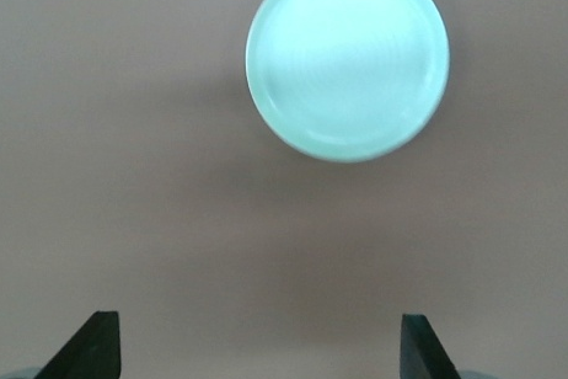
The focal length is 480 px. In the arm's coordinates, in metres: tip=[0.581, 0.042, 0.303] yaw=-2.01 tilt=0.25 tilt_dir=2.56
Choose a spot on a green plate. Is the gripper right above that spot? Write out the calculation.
Green plate: at (347, 57)
Spot straight below the gripper: (292, 103)
Offset right in the picture ~ 0.053 m
Offset up in the picture ~ 0.043 m
Picture right, in the arm's axes = (cos(yaw), sin(yaw)) = (cos(-2.01), sin(-2.01)) = (-0.425, -0.905)
Picture up, in the arm's axes = (-sin(yaw), cos(yaw)) = (0.905, -0.425)
Move = offset right * picture right + offset up * picture up = 0.053 * (-0.425, -0.905) + 0.043 * (0.905, -0.425) = (0.016, -0.066) m
Goal = tip + move = (0.581, 0.042) + (0.016, -0.066) = (0.597, -0.024) m
Length of the move = sqrt(0.016**2 + (-0.066)**2) = 0.068 m
Lined up (within 0.02 m)? 0.068 >= 0.02, so no
